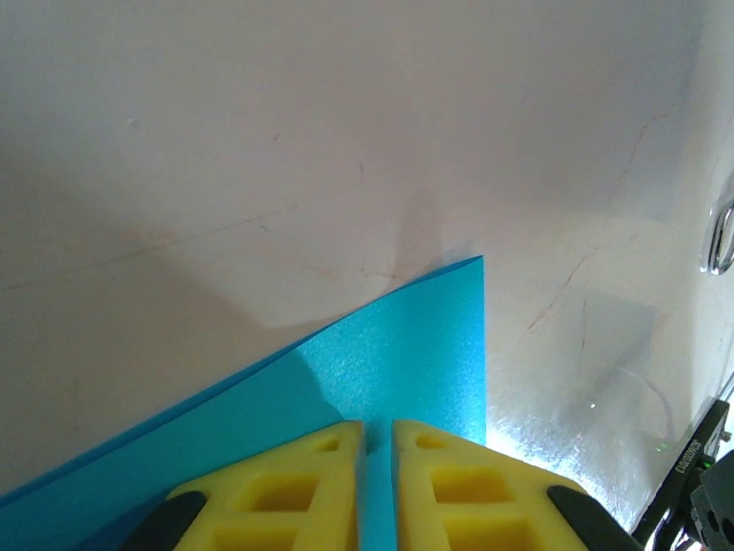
Would you say the flat paper at pixel (x=401, y=346) or the spot at pixel (x=267, y=206) is farther from the camera?
Answer:
flat paper at pixel (x=401, y=346)
So how much further back is the spot at pixel (x=551, y=414) than the spot at pixel (x=181, y=424), then, in metres? Roughly is fine.
Answer:
0.09
Could you estimate how far the spot at pixel (x=690, y=372) is from the camera, in metres? Roughly is fine.
Answer:
0.31
How far away from the viewer does the spot at pixel (x=588, y=425) sit, in metres? Roughly is fine.
Answer:
0.19
In three-dimensional space, how far apart are the spot at pixel (x=181, y=424) and the flat paper at pixel (x=401, y=346), in metres? Roughly is fine.
Answer:
0.05
